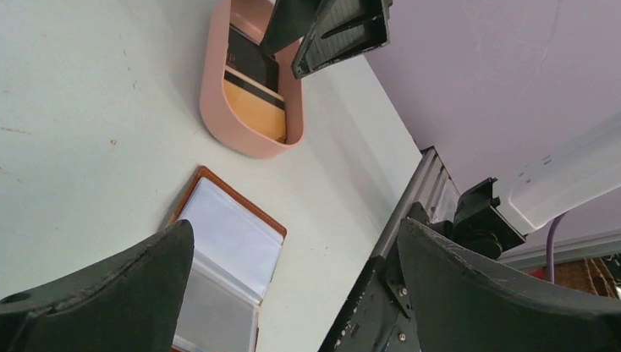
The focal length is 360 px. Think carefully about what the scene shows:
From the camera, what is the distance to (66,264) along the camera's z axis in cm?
21.1

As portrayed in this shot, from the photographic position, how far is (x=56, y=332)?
63 mm

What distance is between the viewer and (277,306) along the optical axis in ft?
1.040

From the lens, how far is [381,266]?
45.6 centimetres

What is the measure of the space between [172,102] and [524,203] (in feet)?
1.232

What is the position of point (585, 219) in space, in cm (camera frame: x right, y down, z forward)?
(51.6, 8.2, 69.1)

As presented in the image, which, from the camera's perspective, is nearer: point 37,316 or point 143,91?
point 37,316

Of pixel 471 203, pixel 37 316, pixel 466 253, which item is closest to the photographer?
pixel 37 316

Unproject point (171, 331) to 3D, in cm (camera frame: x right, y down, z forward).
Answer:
(-4.7, 5.3, 12.0)

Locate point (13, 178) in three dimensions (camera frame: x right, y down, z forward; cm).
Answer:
(-17.5, 0.2, 20.7)

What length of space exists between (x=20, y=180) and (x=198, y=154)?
0.131 m

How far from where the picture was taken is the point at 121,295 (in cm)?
8.7

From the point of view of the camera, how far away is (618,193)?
651 mm

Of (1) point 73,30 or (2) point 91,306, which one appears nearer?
(2) point 91,306

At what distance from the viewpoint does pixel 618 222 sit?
0.670 metres

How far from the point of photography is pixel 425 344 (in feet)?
0.386

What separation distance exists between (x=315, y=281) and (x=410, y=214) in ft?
0.818

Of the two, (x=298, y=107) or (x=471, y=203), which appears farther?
(x=471, y=203)

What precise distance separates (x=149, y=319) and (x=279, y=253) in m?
0.228

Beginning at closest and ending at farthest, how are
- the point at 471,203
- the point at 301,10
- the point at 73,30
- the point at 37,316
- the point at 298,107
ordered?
the point at 37,316 < the point at 73,30 < the point at 301,10 < the point at 298,107 < the point at 471,203

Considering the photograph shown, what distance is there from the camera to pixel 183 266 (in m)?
0.132

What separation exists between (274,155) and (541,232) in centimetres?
64.1

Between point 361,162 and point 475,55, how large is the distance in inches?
12.98
